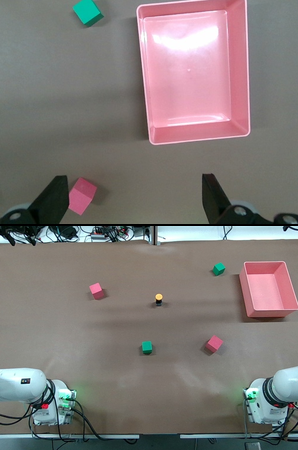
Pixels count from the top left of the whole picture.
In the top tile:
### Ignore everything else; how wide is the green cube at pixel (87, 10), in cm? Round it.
Something like 5 centimeters.

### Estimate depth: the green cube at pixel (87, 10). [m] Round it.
0.54 meters, roughly.

